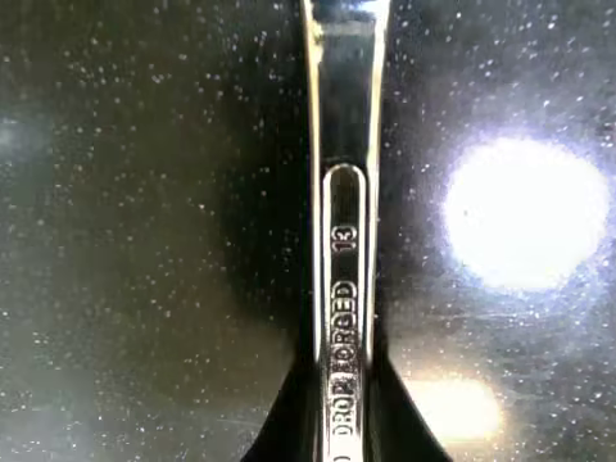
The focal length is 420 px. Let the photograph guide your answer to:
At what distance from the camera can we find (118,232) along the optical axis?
0.312 ft

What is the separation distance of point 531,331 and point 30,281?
0.122m

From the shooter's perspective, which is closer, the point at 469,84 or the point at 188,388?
the point at 469,84

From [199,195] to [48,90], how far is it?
3.5 cm

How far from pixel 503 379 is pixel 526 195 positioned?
0.049 metres

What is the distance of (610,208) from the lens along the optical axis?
0.087 meters

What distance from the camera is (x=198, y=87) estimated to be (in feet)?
0.273

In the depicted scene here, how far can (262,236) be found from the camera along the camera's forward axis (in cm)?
9.3

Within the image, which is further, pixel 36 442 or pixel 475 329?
pixel 36 442

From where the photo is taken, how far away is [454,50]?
0.257ft

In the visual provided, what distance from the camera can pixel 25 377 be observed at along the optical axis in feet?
0.368

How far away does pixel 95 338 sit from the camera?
0.107 meters

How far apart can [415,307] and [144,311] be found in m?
0.065

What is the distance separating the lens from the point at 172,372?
0.355 feet

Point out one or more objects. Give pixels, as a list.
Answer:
- steel wrench (343, 231)

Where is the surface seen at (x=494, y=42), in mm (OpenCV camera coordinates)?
(36, -36, 78)

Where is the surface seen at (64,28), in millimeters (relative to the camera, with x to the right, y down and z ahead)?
(-46, -38, 81)

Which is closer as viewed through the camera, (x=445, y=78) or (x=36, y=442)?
(x=445, y=78)
